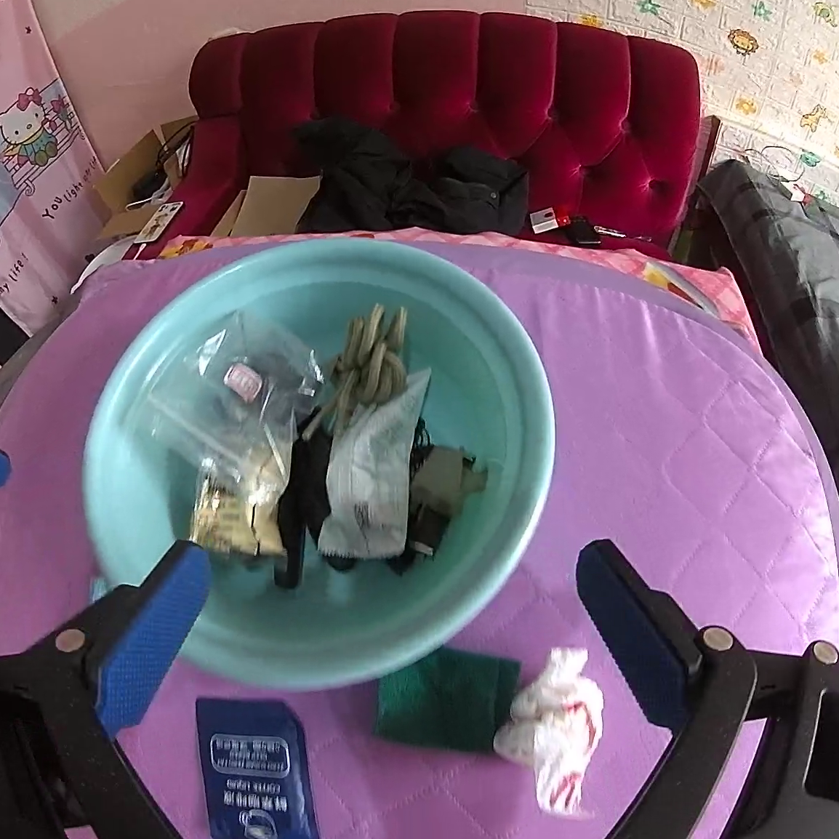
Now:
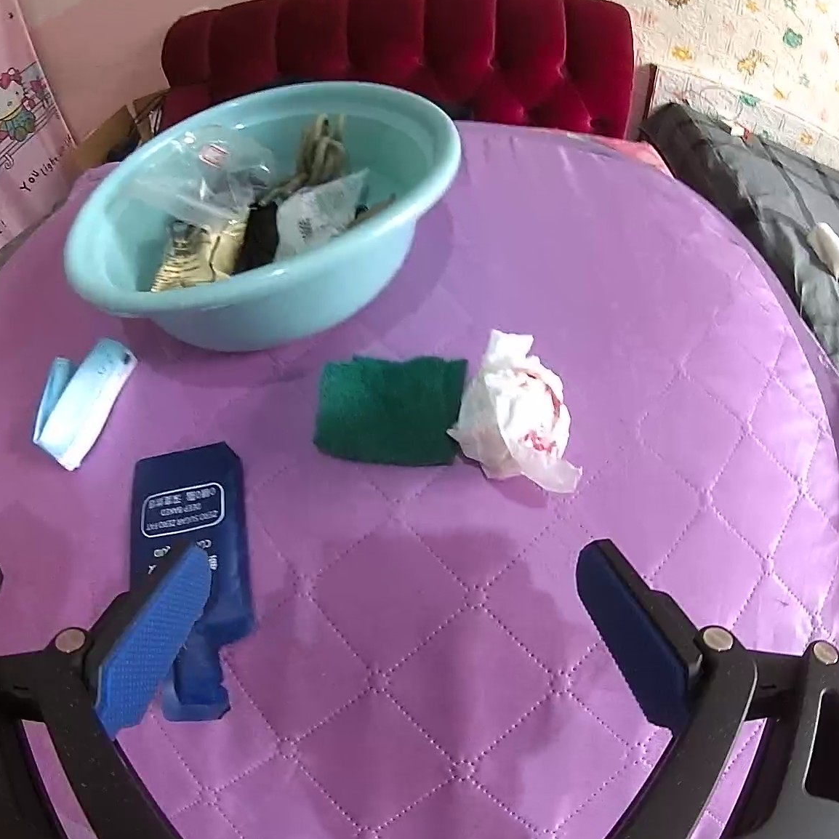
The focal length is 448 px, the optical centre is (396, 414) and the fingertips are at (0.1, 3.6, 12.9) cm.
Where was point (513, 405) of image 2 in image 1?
[553, 767]
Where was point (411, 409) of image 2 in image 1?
[462, 707]
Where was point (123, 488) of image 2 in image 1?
[186, 718]
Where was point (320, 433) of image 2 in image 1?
[380, 729]
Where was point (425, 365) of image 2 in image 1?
[479, 664]
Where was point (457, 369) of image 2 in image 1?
[509, 673]
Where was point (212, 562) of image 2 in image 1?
[283, 802]
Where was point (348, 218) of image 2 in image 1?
[406, 450]
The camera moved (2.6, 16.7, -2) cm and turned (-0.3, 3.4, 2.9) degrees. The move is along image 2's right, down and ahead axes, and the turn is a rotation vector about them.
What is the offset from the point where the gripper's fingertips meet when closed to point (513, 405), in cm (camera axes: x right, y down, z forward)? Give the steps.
In image 1: (553, 767)
Lens distortion: too large to triangulate
Depth by eye: about 17.9 cm
Right of the camera = (x - centre x) * depth / focal length = (513 - 396) * 17.9 / 448 = 4.7 cm
Down from the camera = (y - centre y) * depth / focal length = (405 - 414) * 17.9 / 448 = -0.4 cm
Offset = (right, down, depth) - fingertips = (4.7, -0.4, 17.9) - (0.1, 3.6, 12.9) = (4.6, -4.0, 5.0) cm
Between the fingers? no
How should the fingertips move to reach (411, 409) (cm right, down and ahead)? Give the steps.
In image 1: (462, 707)
Lens distortion: too large to triangulate
Depth by eye: about 23.5 cm
Right of the camera = (x - centre x) * depth / focal length = (411 - 396) * 23.5 / 448 = 0.8 cm
Down from the camera = (y - centre y) * depth / focal length = (409 - 414) * 23.5 / 448 = -0.3 cm
Offset = (right, down, depth) - fingertips = (0.8, -0.3, 23.5) - (0.1, 3.6, 12.9) = (0.7, -3.9, 10.6) cm
Between the fingers? no
